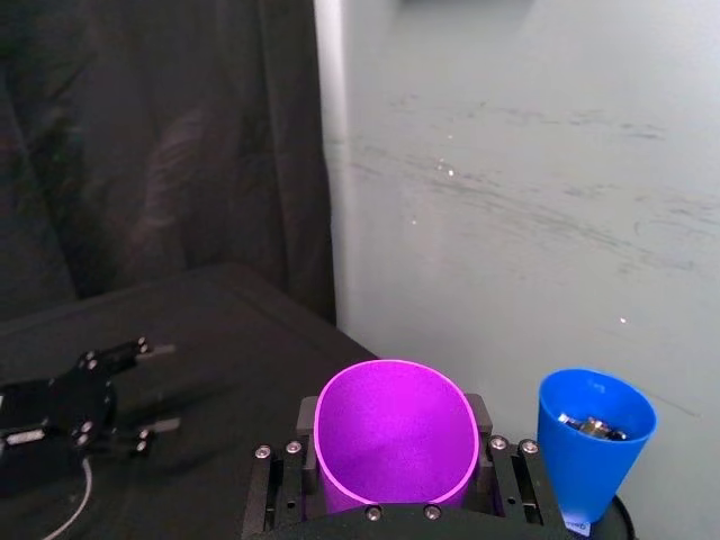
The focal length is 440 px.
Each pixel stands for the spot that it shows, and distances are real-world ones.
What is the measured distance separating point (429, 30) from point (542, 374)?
0.581 meters

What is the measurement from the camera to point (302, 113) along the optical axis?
851 millimetres

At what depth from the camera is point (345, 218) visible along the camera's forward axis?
105.2 centimetres

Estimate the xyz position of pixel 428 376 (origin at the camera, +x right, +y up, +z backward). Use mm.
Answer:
(25, -38, -160)

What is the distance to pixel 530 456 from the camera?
135 millimetres

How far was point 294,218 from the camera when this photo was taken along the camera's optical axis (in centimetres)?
91.6

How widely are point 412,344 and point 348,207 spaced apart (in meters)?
0.346

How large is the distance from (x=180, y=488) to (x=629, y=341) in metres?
0.566

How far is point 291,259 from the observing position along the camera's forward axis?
0.949 m

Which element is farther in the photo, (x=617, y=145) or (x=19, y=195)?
(x=19, y=195)

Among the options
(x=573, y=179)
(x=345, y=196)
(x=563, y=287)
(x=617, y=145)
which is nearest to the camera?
(x=617, y=145)

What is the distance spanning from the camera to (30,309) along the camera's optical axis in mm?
702

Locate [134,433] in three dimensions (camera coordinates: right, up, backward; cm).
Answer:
(-17.9, -13.0, -35.0)

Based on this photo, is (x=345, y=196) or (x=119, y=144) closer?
(x=119, y=144)

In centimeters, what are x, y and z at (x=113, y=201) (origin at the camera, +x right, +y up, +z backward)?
(-41.2, 11.5, -73.6)

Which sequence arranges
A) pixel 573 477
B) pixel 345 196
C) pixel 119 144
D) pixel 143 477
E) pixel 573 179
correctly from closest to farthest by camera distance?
pixel 573 477, pixel 143 477, pixel 573 179, pixel 119 144, pixel 345 196

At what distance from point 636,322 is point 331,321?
2.236ft

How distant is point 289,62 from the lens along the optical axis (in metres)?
0.801

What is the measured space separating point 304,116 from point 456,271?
0.415m

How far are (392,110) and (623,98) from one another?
1.348ft

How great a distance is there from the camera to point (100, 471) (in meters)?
0.428

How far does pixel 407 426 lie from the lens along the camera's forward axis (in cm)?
16.7

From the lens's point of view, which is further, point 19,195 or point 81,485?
point 19,195
